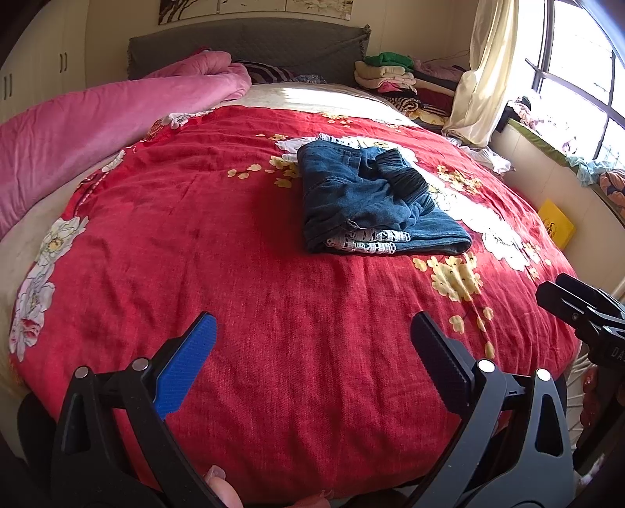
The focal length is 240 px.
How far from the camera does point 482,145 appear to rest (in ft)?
4.251

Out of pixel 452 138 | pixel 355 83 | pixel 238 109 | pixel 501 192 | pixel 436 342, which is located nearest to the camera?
pixel 436 342

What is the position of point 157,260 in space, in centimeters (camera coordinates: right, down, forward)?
(-14.3, 1.1, 19.0)

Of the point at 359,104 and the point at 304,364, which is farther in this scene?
the point at 359,104

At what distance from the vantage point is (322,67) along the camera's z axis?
5.189ft

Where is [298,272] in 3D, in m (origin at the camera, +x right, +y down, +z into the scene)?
(-0.012, 0.020, 0.202)

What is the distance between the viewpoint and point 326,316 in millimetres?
177

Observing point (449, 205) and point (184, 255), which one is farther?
point (449, 205)

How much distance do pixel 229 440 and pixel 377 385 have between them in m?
0.108

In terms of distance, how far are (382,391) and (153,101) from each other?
30.00 inches

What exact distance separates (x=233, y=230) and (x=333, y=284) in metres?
0.113

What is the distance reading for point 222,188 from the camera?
0.285m

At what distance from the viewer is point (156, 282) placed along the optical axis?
0.570 ft

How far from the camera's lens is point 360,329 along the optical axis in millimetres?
173

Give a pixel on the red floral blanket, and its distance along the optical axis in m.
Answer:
(234, 274), 0.193 m

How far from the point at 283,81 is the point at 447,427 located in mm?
1885

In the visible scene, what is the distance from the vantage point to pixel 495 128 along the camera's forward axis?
133.0 cm

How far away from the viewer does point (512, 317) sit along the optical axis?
0.609ft
